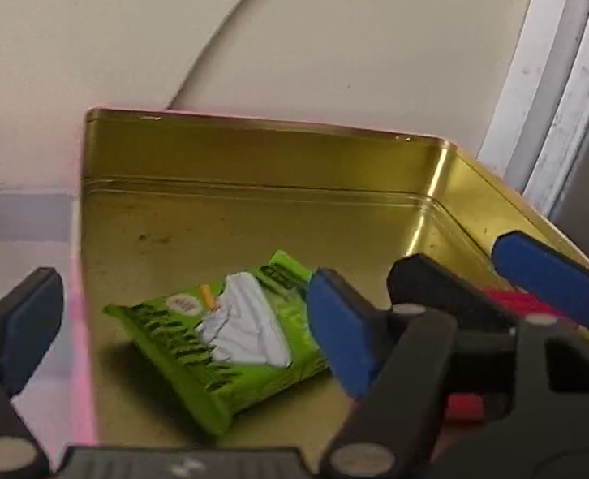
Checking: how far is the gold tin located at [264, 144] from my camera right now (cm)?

45.8 cm

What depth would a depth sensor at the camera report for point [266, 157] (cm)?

46.5 cm

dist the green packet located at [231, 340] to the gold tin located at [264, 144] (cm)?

20.3 cm

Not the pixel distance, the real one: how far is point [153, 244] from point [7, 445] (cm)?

33.6 cm

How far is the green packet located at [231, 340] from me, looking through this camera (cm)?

29.6 cm

